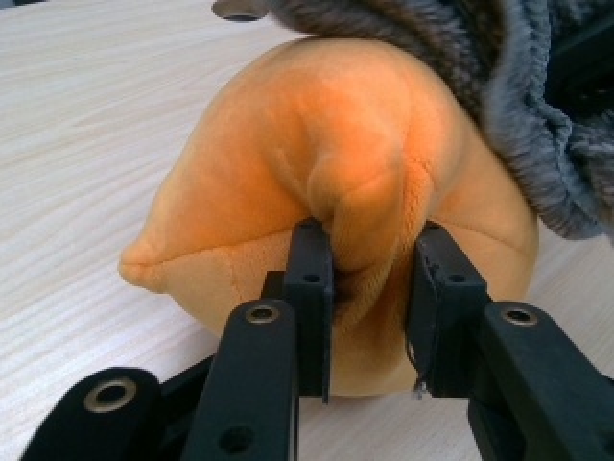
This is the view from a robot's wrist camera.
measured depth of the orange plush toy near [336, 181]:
3 in.
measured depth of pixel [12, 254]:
8 in.
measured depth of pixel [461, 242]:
4 in.
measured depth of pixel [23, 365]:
7 in.
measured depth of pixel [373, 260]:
4 in.
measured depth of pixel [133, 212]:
9 in.
